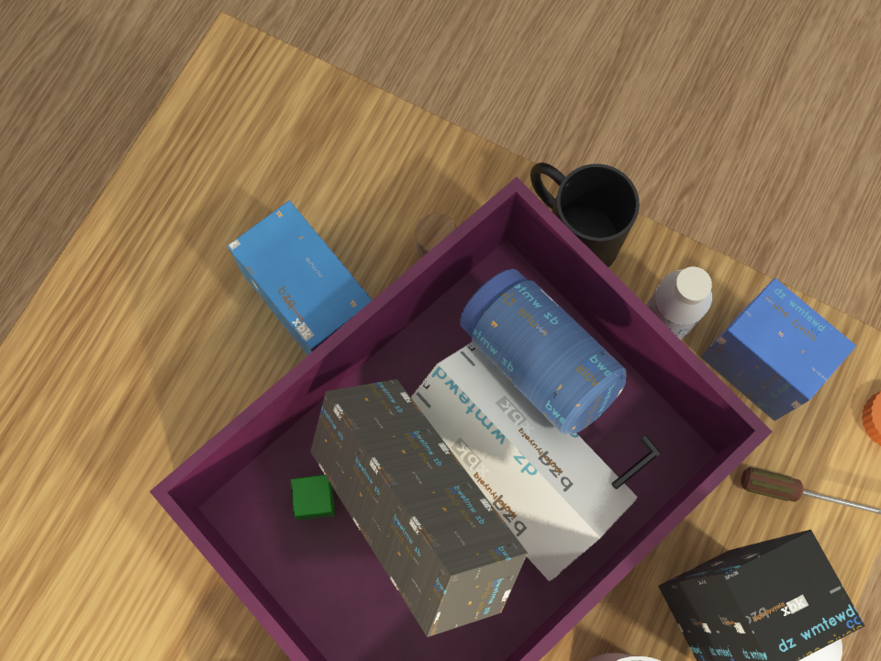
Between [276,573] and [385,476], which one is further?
[276,573]

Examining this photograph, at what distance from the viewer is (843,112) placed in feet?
6.219

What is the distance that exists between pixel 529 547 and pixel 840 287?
1.119 m

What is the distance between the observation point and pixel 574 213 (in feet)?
3.397

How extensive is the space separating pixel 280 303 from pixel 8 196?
110.7 cm

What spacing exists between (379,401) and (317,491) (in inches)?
4.68

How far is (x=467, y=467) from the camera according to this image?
0.909 meters

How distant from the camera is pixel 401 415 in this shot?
859mm

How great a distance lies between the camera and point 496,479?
2.934 feet

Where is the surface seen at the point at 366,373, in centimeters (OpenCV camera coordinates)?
(-6.8, 4.0, 99.2)

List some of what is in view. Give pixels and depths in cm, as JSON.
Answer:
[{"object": "hex key", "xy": [640, 464], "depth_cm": 90.0}, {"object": "box", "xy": [416, 506], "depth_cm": 78.0}]

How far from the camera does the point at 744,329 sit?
2.989ft

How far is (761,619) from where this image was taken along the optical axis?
0.732 meters

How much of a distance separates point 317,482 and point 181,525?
13.6cm

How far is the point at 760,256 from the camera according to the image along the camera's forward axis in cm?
182.2

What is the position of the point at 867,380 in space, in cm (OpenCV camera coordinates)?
(39.9, 4.7, 99.8)

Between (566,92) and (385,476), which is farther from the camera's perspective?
(566,92)

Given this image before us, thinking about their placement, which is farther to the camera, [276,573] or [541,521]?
[276,573]
